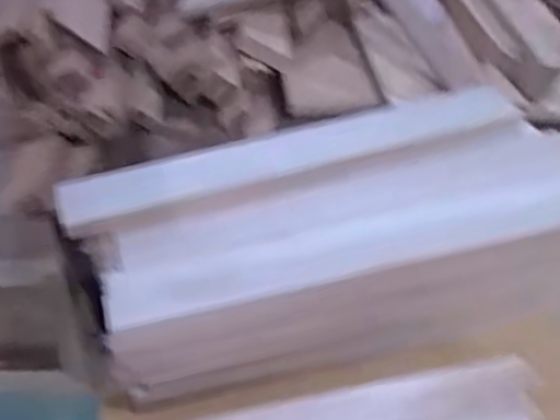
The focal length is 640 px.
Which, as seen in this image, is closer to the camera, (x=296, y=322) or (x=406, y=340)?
(x=296, y=322)

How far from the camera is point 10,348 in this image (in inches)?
59.19

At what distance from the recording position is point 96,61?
103.4 cm

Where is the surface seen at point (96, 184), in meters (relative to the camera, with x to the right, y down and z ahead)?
(-0.177, -0.025, 0.606)

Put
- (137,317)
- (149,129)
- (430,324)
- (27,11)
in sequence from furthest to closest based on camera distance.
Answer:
1. (149,129)
2. (27,11)
3. (430,324)
4. (137,317)

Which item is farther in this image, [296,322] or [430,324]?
[430,324]

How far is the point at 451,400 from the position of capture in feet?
1.642

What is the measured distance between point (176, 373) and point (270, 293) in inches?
4.30

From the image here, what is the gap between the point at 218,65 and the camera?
3.434 ft

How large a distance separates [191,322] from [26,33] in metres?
0.705

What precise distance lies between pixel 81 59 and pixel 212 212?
22.40 inches

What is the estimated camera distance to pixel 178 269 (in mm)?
522

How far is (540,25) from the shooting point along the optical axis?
1344 mm

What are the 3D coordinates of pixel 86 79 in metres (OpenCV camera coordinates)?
(-0.307, -0.206, 1.007)

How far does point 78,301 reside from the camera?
1395mm

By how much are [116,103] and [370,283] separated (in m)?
0.637

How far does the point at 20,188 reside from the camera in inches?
45.28

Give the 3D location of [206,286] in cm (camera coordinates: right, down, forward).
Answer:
(-6.0, 6.1, 50.9)

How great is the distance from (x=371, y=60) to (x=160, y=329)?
2.899ft

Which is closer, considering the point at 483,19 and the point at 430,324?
the point at 430,324

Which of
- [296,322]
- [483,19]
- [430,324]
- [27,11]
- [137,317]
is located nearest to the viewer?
[137,317]

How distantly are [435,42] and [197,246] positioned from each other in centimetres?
82.2

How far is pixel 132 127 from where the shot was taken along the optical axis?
1.083 metres
